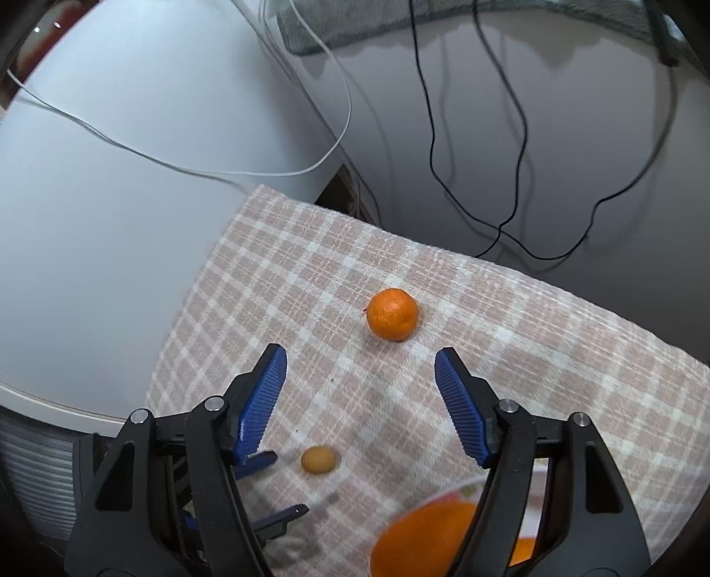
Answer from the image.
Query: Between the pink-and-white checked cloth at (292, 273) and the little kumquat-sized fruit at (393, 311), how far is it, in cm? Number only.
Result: 13
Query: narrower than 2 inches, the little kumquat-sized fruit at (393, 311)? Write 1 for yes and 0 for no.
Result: 1
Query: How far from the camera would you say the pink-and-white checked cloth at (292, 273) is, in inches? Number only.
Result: 11
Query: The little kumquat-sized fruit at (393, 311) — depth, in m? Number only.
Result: 0.18
